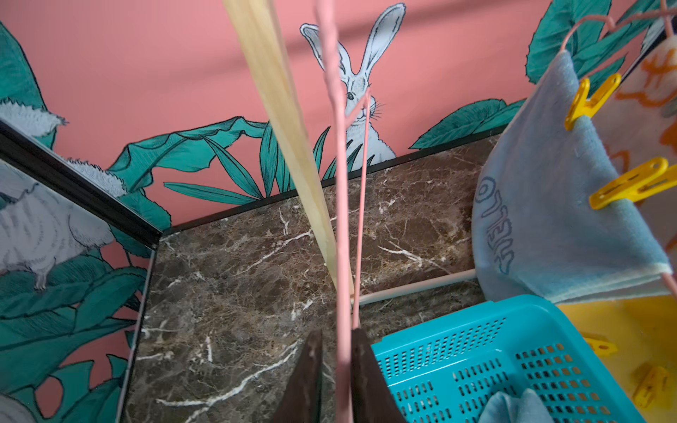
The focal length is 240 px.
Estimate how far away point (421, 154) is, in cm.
57.7
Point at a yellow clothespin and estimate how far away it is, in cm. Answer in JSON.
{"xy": [584, 108], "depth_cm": 23.1}
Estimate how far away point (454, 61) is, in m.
0.446
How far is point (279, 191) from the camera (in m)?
0.573
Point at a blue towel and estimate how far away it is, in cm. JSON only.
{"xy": [553, 249], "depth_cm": 24.8}
